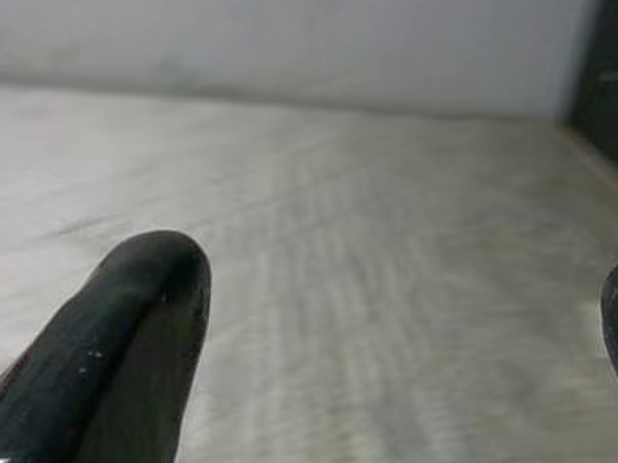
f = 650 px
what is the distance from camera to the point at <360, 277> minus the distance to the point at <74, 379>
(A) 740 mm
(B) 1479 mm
A
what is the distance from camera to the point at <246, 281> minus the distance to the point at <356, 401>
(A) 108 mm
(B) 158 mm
B
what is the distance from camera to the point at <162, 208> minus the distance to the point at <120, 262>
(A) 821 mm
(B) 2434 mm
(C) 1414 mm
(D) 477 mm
A
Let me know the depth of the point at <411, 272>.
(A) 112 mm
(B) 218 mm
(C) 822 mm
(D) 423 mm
C
